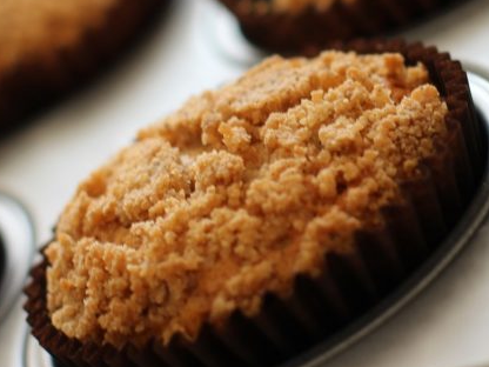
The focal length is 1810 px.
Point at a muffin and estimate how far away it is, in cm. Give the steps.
Location: (256, 219)
Endpoints: (47, 349), (466, 88)
Span in pixels = √((466 − 47)² + (349 − 88)²) = 494 px
Real span ≈ 7.0 cm
Distance = focal length × real span / span in pixels = 1810 × 7.0 / 494 = 25.6 cm
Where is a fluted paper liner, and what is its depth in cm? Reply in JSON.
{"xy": [309, 293], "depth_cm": 24.6}
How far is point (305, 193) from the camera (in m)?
0.253
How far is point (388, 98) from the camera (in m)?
0.263
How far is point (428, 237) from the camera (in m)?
0.254
